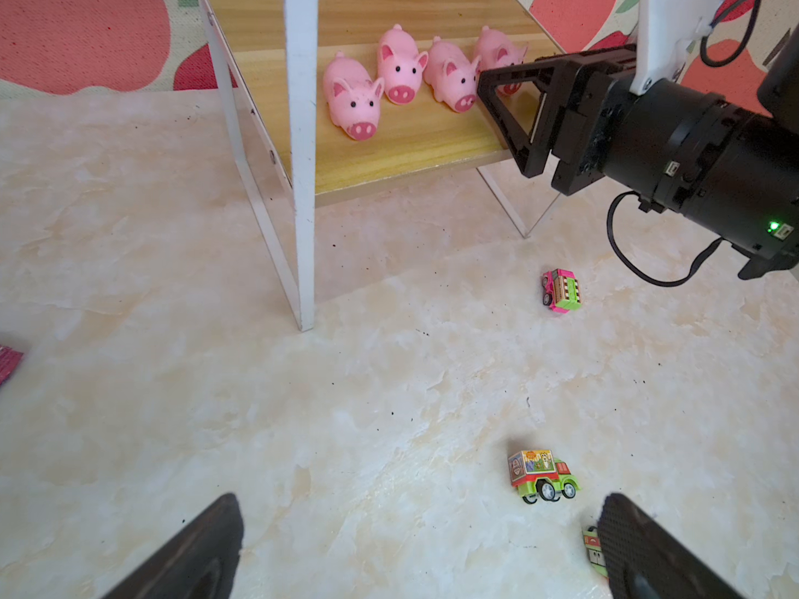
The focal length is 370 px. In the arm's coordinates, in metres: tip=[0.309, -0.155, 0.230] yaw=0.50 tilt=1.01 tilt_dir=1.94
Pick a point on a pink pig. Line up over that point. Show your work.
Pink pig: pixel (450, 71)
Going straight down, the gripper lands at: (359, 523)
Error right in the picture ≈ 0.028 m
Error up in the picture ≈ 0.248 m
Picture right, in the arm's axes = (cos(yaw), sin(yaw)) = (cos(0.50), sin(0.50)) = (0.878, 0.479)
Picture up, in the arm's axes = (-sin(yaw), cos(yaw)) = (-0.479, 0.878)
Move = error right × picture right + error up × picture up = 0.028 × (0.878, 0.479) + 0.248 × (-0.479, 0.878) = (-0.094, 0.231) m
Goal = tip + move = (0.309, -0.155) + (-0.094, 0.231) = (0.215, 0.076) m
Length of the move = √((-0.094)² + 0.231²) = 0.249 m
Lined up already (within 0.02 m)? 0.249 ≥ 0.02, so no
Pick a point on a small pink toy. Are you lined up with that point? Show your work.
Small pink toy: pixel (352, 92)
Going straight down, the gripper lands at: (359, 523)
Error right in the picture ≈ -0.033 m
Error up in the picture ≈ 0.202 m
Picture right, in the arm's axes = (cos(yaw), sin(yaw)) = (cos(0.50), sin(0.50)) = (0.878, 0.479)
Picture up, in the arm's axes = (-sin(yaw), cos(yaw)) = (-0.479, 0.878)
Move = error right × picture right + error up × picture up = -0.033 × (0.878, 0.479) + 0.202 × (-0.479, 0.878) = (-0.126, 0.162) m
Goal = tip + move = (0.309, -0.155) + (-0.126, 0.162) = (0.183, 0.007) m
Length of the move = √((-0.126)² + 0.162²) = 0.205 m
Lined up (within 0.02 m)? 0.205 ≥ 0.02, so no
